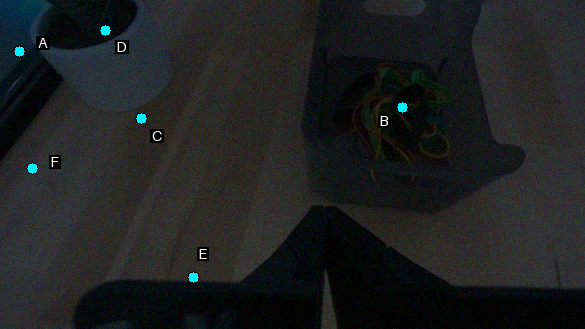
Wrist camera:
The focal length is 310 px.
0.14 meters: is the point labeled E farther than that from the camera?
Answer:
Yes.
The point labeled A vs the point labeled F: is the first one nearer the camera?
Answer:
No.
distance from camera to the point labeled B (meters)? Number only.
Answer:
0.277
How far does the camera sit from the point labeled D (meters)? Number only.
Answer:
0.269
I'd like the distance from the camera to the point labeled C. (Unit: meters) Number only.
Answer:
0.306
